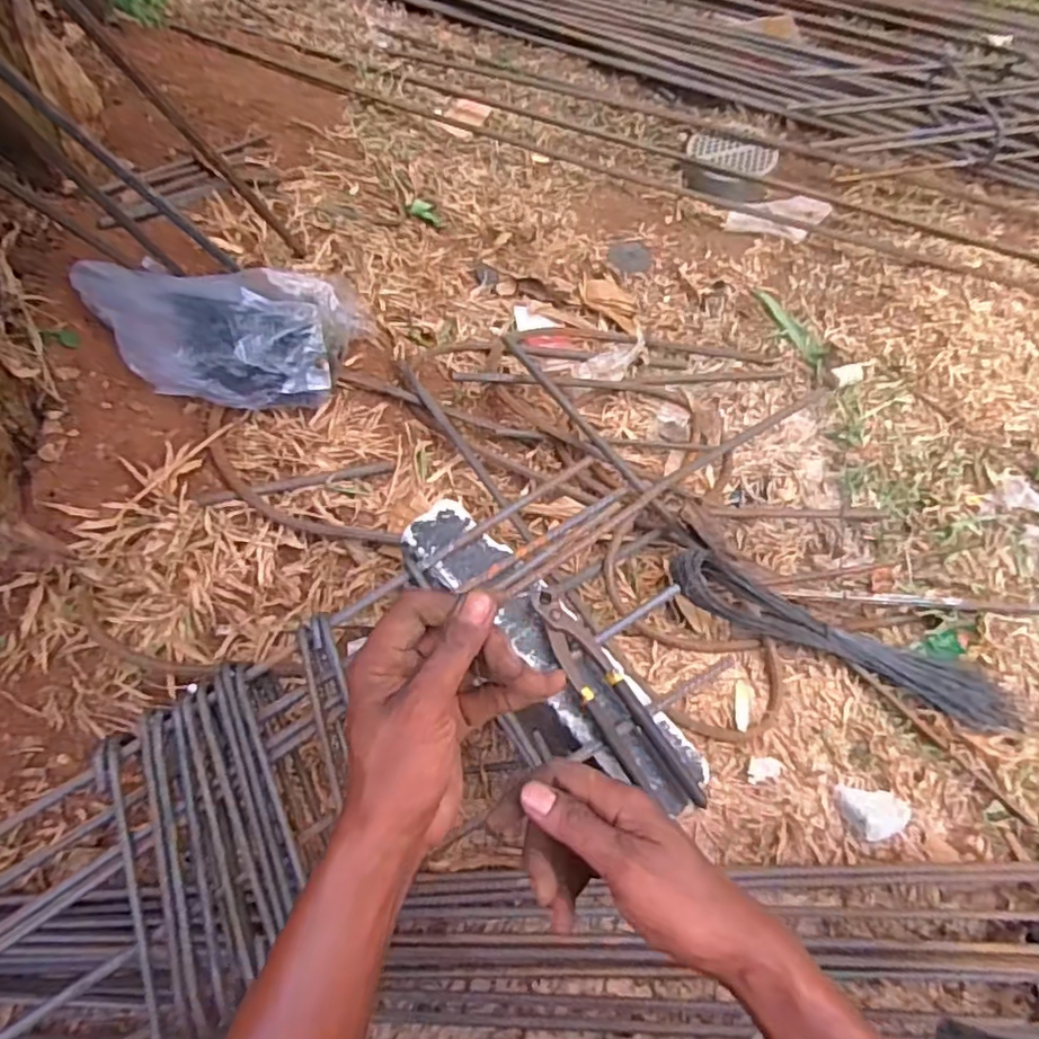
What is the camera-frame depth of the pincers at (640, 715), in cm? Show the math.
Edges: (544, 587), (695, 807)
Physical size across the line of sight ~ 23.3 cm
Size in pixels = sqrt((695 - 544)**2 + (807 - 587)**2) = 267 px
Focal length ~ 700 px
Depth = focal length * physical size / size in pixels = 700 * 23.3 / 267 = 61.1 cm
